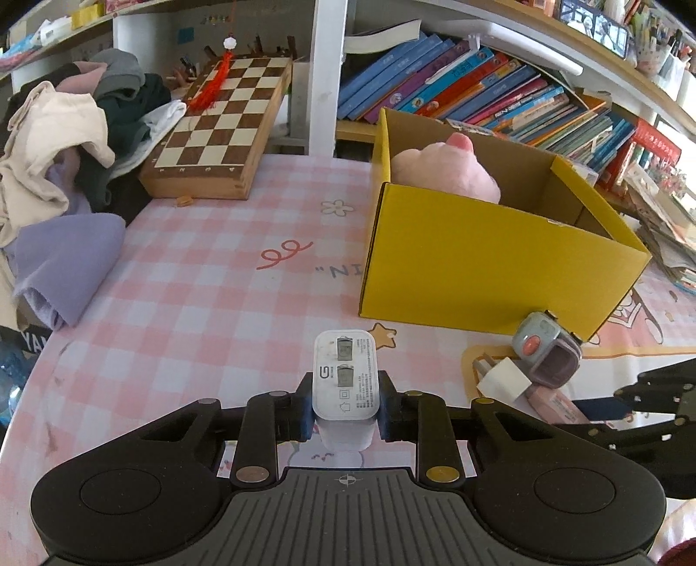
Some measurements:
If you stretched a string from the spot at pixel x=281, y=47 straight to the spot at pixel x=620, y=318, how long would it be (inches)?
About 31.2 inches, straight-line.
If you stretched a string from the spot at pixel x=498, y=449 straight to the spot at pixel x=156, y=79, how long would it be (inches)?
About 24.8 inches, straight-line.
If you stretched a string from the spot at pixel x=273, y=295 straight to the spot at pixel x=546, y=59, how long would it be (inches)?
About 20.3 inches, straight-line.
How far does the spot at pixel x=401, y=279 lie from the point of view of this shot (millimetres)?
228 millimetres, roughly.
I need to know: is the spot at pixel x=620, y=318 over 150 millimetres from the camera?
yes
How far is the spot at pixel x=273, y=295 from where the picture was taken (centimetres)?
Close to 26.9 centimetres.
